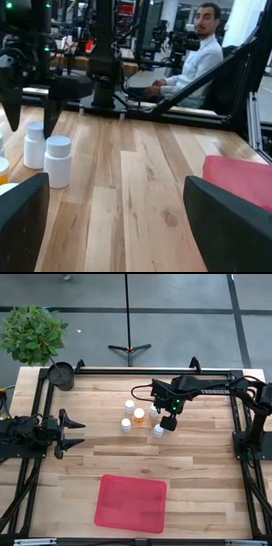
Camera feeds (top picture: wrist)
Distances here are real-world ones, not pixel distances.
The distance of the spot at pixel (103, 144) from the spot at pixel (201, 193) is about 49.5 cm.
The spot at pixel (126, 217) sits 38.0 cm from the camera.
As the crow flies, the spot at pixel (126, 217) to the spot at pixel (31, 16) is 29.4 cm.
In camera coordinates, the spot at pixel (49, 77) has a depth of 40.0 cm.
